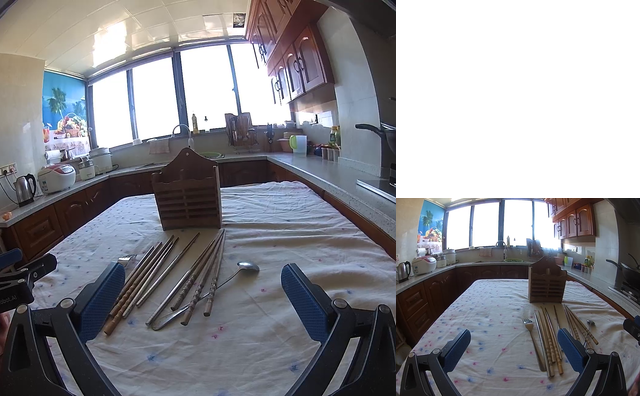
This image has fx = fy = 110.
The scene depth at the wooden slatted utensil holder at [547, 287] is 39.1 centimetres.
The scene depth at the cloth-covered table at [491, 316] is 30.9 centimetres.
The scene depth at the spot at [490, 320] is 29.1 centimetres.
The scene depth at the metal spoon at [590, 323] is 27.6 centimetres.
The scene depth at the metal fork at [532, 337] is 23.8 centimetres.
The scene depth at the spot at [500, 319] is 30.2 centimetres.
Relative to the camera, the spot at [479, 362] sits at a depth of 16.2 centimetres.
Comparing the spot at [551, 226] and the spot at [576, 335], the more distant object is the spot at [551, 226].
